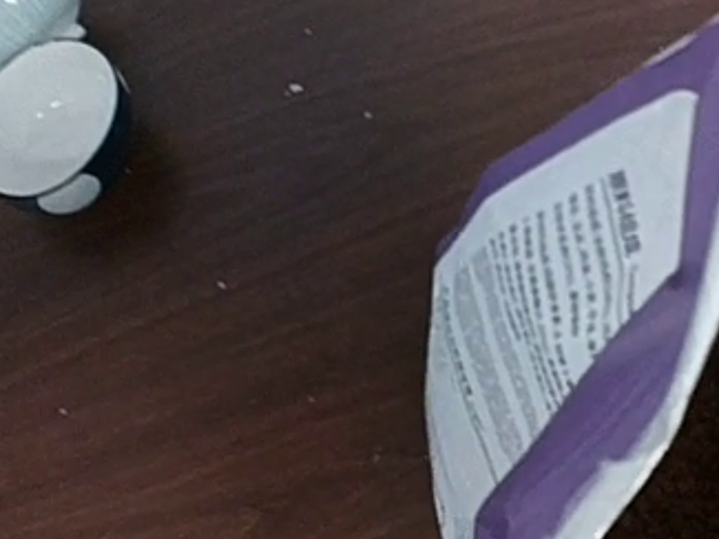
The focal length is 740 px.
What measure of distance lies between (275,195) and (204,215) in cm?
4.8

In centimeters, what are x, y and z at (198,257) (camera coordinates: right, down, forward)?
(-10.2, -0.7, 46.2)

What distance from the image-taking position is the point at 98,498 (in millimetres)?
421

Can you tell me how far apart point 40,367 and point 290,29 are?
28.5 centimetres

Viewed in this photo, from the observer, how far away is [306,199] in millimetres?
465

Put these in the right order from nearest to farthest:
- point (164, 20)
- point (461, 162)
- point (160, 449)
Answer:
point (160, 449) < point (461, 162) < point (164, 20)

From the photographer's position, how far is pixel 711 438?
35.9 centimetres

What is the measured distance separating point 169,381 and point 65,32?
0.257 meters

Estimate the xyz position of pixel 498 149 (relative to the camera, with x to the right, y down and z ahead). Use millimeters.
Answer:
(88, -76, 460)

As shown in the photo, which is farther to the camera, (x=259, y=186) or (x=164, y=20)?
(x=164, y=20)

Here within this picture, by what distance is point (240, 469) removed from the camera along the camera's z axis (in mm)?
417

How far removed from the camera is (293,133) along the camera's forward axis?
481 mm

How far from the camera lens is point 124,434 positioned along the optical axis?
1.416 ft

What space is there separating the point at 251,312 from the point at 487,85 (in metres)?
0.212

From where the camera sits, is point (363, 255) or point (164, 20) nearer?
point (363, 255)

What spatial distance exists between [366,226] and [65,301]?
203 mm

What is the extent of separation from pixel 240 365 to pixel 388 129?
0.576 feet

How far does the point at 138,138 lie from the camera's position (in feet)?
1.629

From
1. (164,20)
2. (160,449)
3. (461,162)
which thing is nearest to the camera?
(160,449)

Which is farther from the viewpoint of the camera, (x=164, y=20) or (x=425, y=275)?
(x=164, y=20)

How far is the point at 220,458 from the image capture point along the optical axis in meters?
0.420

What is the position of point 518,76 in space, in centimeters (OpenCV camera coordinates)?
(10.5, -12.9, 47.6)

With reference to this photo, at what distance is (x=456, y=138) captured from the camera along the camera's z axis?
466mm
